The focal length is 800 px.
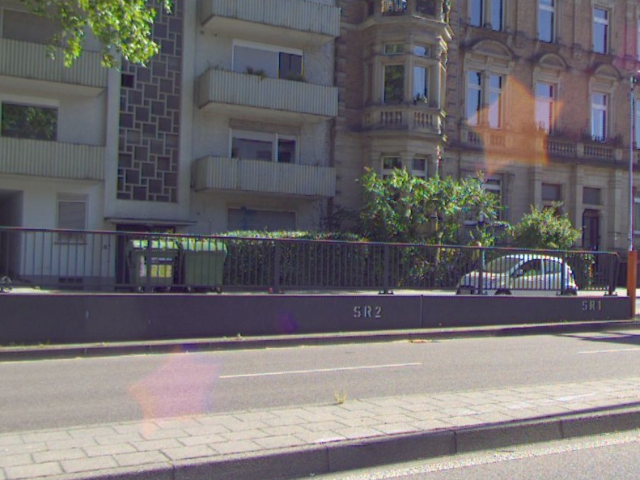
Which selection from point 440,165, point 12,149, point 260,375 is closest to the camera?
point 260,375

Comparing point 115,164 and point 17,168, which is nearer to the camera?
point 17,168

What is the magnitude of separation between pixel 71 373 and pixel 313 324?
5.85 m

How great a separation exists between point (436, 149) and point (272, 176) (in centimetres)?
683

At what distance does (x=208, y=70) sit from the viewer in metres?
26.5

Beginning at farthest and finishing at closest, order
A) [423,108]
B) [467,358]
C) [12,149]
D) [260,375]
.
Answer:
[423,108]
[12,149]
[467,358]
[260,375]

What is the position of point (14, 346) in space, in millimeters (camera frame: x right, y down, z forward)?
(-4544, 1530, 12348)

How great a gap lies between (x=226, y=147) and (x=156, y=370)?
61.5 feet

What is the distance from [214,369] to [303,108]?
18898 millimetres

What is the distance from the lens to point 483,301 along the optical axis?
16.9 metres

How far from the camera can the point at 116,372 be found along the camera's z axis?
32.7 feet

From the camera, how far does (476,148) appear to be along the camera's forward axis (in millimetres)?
32812

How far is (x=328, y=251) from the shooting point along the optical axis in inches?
1029

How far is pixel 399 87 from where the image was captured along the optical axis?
35015 millimetres

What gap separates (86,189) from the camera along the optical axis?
2632cm

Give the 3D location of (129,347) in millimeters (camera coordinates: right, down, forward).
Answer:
(-3018, 1656, 13050)

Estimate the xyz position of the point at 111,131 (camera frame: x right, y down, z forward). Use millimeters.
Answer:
(-6699, -3361, 26369)

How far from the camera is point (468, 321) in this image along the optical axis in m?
16.4

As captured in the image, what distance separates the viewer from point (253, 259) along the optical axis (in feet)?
83.0

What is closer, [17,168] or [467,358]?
[467,358]

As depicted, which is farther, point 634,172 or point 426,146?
point 634,172

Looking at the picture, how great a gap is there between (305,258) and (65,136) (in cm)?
842

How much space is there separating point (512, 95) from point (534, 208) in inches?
241
